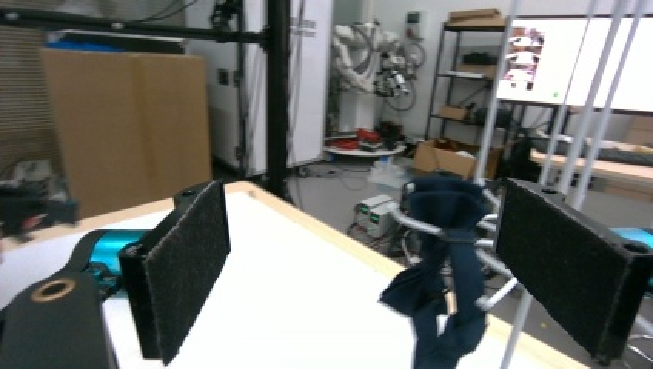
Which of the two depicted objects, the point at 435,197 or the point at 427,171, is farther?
the point at 427,171

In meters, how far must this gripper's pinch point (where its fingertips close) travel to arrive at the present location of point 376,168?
2.78

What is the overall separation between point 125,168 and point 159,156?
18.5 centimetres

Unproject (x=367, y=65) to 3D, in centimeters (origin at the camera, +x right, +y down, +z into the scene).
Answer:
(36.2, -106.6, 300.4)

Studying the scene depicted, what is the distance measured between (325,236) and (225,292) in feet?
0.74

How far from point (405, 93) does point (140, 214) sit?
280.5 cm

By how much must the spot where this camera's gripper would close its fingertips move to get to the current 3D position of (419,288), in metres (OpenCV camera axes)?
(0.057, 0.068, 0.126)

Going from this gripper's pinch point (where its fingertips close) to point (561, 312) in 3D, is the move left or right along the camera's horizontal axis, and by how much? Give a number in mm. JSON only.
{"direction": "right", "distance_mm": 43}

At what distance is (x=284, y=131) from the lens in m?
1.52

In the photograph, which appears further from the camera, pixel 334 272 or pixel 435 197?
pixel 334 272

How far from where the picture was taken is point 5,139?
222.7cm

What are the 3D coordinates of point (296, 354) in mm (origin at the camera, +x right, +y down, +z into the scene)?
(-34, 188, 366)

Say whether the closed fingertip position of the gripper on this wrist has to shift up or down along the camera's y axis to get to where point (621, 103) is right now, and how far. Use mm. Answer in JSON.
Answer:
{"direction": "up", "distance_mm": 323}

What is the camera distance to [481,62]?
9.410 ft

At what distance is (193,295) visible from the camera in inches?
3.09

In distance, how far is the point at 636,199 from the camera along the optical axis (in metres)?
1.53

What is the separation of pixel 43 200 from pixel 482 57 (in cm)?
317.2

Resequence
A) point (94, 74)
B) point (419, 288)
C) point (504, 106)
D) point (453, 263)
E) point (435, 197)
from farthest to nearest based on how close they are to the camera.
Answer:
1. point (504, 106)
2. point (94, 74)
3. point (419, 288)
4. point (435, 197)
5. point (453, 263)

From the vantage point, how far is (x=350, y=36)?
286.4 cm

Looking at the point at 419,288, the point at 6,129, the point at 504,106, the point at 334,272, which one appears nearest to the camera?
the point at 419,288

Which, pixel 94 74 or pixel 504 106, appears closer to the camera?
pixel 94 74

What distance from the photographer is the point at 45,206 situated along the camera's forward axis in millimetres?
355

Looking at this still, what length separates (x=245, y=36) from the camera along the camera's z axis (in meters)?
1.34

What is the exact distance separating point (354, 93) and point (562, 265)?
3139mm

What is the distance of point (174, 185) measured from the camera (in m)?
2.01

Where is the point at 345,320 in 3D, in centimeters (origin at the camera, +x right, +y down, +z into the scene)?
(2.3, 17.1, 41.7)

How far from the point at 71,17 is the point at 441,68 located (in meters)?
3.02
